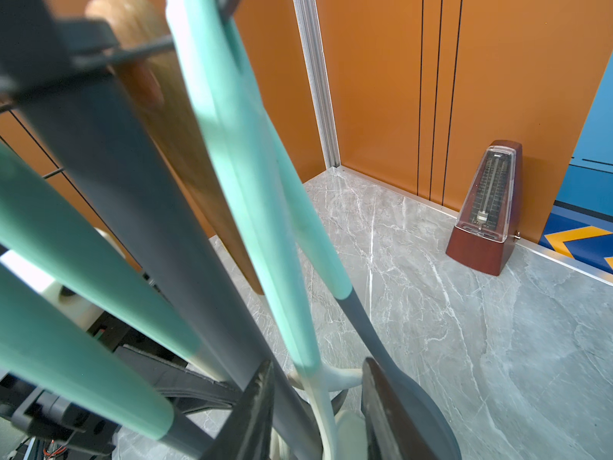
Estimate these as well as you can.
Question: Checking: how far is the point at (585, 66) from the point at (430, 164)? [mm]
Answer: 297 mm

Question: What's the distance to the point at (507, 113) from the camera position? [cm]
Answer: 42.3 cm

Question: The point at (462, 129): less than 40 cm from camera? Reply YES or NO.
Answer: NO

